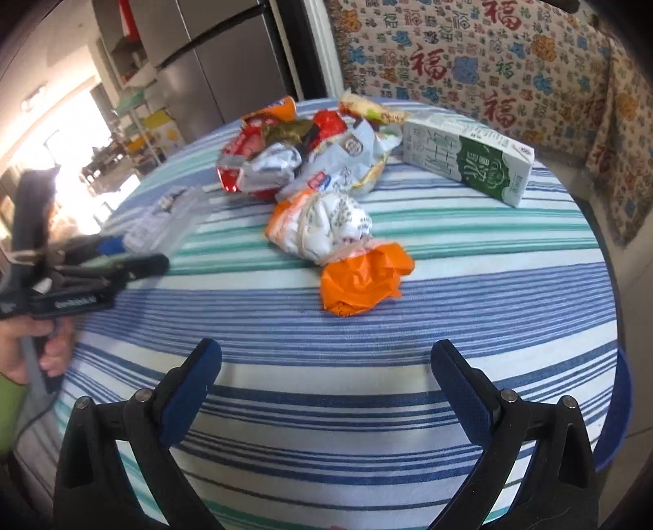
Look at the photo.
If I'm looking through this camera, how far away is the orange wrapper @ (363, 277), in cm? I'd estimate 12 centimetres.
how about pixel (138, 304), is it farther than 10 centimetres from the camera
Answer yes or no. yes
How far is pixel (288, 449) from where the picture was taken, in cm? Roughly 10 centimetres.
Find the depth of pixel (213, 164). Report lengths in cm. About 31 centimetres.
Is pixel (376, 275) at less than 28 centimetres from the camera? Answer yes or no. yes
